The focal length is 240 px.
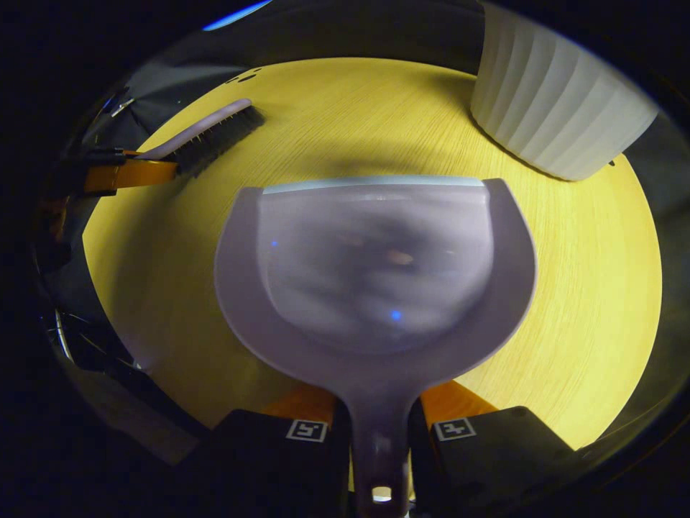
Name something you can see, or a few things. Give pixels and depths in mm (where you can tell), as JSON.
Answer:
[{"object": "dustpan", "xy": [374, 266], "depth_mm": 150}, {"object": "broom", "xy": [209, 132]}]

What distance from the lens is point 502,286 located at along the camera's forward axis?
0.118m

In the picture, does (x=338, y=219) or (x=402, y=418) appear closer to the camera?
(x=402, y=418)

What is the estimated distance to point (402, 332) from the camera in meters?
0.135

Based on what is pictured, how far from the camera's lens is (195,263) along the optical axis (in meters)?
0.169

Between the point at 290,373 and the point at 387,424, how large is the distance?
0.052 meters

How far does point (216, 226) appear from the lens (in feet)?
0.581

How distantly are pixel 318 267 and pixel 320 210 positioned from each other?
48 mm

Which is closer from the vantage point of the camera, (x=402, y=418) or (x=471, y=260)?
(x=402, y=418)

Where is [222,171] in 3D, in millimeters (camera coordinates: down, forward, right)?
(-100, 197, -128)

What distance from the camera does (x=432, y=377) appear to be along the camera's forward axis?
0.093 meters

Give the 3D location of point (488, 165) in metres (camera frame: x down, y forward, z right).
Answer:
(-0.101, 0.167, 0.129)

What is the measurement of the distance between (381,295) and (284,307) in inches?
2.55

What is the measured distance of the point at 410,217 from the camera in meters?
0.155

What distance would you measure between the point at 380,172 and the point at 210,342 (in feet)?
0.671

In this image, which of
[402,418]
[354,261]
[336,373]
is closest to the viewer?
[402,418]

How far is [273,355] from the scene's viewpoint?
0.104 metres

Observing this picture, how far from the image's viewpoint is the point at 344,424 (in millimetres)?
70
